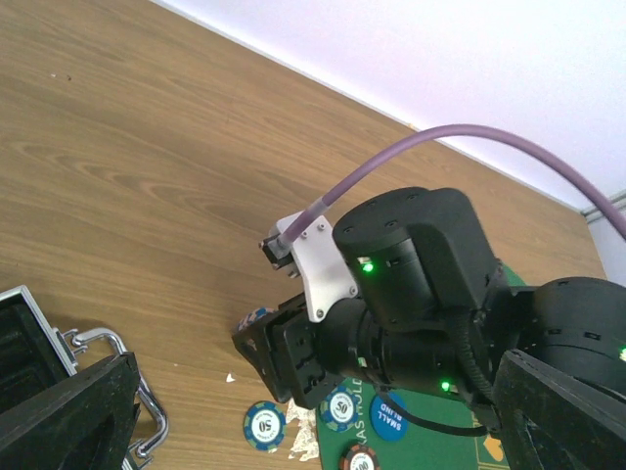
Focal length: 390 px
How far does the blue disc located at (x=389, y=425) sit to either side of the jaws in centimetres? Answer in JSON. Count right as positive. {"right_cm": 8.0}
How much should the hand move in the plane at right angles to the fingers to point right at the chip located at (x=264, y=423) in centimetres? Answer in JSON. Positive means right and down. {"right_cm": -4.3, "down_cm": 22.4}
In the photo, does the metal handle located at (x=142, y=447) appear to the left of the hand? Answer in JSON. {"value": true}
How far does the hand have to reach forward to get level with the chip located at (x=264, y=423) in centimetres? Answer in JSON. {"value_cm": 16.6}
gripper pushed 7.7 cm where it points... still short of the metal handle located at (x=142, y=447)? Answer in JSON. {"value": true}
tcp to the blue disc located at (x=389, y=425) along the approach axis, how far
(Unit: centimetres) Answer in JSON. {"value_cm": 20.3}
